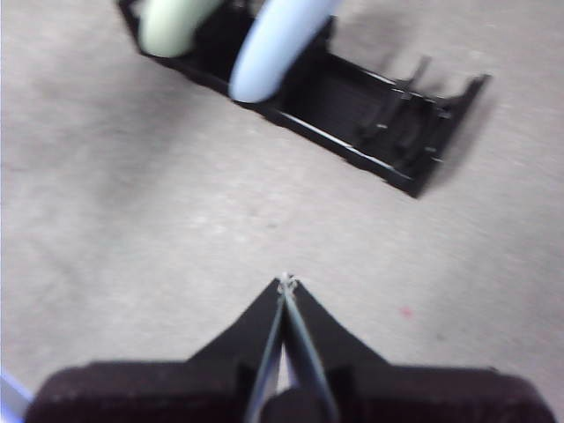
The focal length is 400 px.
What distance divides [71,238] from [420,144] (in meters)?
0.382

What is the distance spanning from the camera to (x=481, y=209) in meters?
0.424

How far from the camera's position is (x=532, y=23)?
527 millimetres

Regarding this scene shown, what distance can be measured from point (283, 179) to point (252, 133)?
7.1 cm

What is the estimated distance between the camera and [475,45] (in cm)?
51.4

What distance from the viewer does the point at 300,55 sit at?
415mm

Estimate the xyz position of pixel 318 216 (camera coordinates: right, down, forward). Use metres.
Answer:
(0.032, 0.007, 0.425)

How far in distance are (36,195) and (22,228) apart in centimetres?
4.0

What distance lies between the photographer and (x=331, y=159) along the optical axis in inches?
17.82

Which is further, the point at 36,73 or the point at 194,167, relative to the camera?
the point at 36,73

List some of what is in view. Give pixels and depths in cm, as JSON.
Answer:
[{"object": "green plate", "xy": [172, 21], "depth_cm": 40.1}, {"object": "blue plate", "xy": [278, 45], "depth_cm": 33.5}, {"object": "rack", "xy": [370, 119], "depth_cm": 45.7}]

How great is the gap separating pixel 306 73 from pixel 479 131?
0.699 feet

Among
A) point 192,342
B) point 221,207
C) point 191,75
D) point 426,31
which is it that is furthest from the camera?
point 426,31

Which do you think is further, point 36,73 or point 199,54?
point 36,73

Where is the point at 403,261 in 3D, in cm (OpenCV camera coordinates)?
(11.6, 5.2, 40.4)

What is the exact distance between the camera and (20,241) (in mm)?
417

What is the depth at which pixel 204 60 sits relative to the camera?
47.1 cm

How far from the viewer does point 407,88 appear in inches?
16.83
